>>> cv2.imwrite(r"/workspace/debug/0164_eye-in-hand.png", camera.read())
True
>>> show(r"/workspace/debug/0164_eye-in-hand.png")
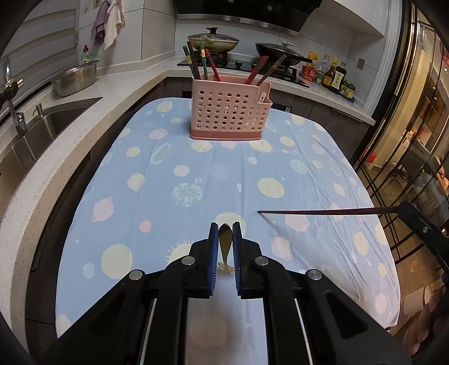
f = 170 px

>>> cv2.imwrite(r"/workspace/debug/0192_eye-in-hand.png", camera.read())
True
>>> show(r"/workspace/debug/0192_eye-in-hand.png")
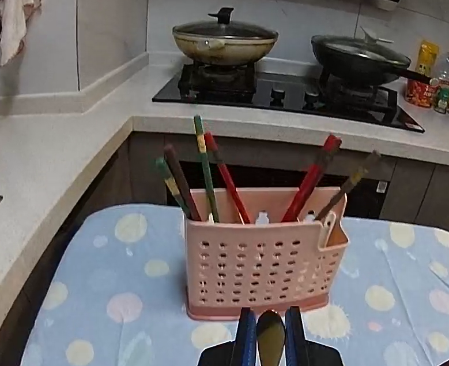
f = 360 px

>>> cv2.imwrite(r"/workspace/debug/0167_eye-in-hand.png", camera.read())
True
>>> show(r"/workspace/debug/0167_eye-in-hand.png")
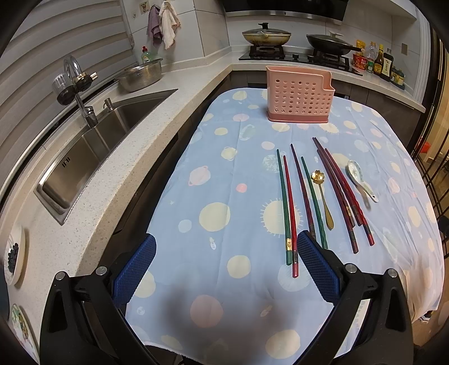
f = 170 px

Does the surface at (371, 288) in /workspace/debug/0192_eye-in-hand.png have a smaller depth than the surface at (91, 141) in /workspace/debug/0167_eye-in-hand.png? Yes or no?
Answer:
yes
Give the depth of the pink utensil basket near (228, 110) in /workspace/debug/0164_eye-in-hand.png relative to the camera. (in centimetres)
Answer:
35.4 cm
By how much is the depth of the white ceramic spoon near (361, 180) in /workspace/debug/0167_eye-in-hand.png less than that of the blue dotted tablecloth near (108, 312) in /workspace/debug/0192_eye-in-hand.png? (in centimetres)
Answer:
12.5 cm
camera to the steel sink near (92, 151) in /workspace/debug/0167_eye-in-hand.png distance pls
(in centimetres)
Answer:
59.1 cm
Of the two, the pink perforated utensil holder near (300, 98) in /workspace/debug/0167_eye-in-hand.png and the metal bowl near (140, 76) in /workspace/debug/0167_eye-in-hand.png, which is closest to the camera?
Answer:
the pink perforated utensil holder
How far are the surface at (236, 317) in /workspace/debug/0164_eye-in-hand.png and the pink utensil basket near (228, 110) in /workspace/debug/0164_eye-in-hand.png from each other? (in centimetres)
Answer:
37.4 cm
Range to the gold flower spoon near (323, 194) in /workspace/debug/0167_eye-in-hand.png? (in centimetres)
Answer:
27.6 cm
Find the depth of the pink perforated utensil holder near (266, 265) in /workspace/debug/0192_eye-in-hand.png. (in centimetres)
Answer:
36.7 cm
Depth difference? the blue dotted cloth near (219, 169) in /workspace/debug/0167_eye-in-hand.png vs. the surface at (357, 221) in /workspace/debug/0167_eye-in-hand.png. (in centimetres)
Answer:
11.5 cm
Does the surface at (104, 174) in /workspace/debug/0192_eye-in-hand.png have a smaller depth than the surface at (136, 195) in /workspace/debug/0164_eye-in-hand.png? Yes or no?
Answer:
no
